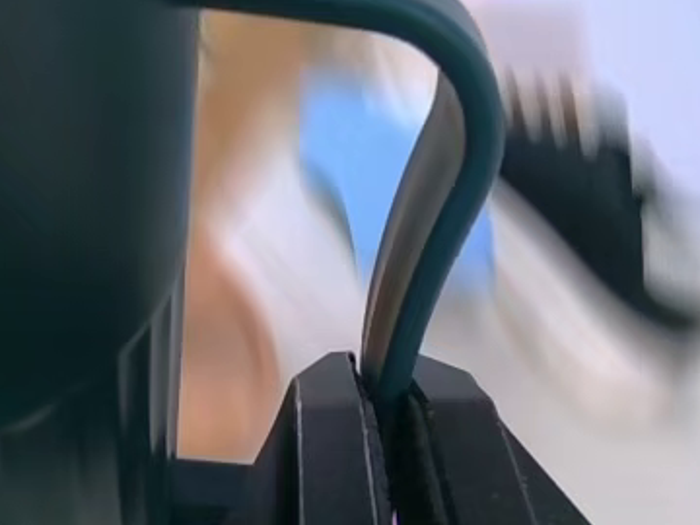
Q: Say whether the spot at (277, 442) is located less than 5.6 in from the camera that shot this. (yes/no)
A: Yes
Q: Estimate the camera's range to the spot at (506, 518).
A: 2.5 in from the camera.
Q: Can you tell how far the spot at (187, 522) is from the camera?
A: Depth: 3.8 in.
